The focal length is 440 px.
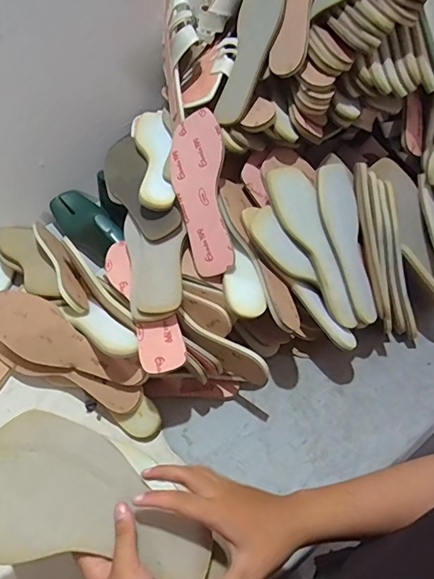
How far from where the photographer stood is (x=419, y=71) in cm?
63.0

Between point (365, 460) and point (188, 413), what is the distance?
0.805 ft

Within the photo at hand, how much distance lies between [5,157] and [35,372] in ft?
1.13

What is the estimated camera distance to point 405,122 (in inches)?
27.33

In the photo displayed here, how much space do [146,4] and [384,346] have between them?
25.19 inches

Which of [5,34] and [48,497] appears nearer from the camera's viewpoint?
[48,497]

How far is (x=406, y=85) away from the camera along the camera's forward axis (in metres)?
0.63

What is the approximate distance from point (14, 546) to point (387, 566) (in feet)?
0.94

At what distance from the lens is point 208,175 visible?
0.60 metres

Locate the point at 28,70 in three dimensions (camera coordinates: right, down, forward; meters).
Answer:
(-0.272, -0.315, 0.637)

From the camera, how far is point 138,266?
0.60 meters

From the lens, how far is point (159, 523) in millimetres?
402

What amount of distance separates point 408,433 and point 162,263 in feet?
1.32

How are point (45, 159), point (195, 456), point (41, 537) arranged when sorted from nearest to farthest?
1. point (41, 537)
2. point (195, 456)
3. point (45, 159)

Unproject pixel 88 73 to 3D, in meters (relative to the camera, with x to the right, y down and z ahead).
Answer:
(-0.203, -0.339, 0.696)

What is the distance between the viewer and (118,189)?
2.278ft

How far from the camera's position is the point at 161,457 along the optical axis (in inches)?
22.51

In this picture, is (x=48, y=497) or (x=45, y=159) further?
(x=45, y=159)

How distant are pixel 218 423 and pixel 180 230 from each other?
0.28 m

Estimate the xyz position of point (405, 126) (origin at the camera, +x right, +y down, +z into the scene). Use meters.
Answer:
(0.297, -0.257, 0.698)

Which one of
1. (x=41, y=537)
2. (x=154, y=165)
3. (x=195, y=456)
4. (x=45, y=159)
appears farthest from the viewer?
(x=45, y=159)

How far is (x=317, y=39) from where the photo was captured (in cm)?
59.9
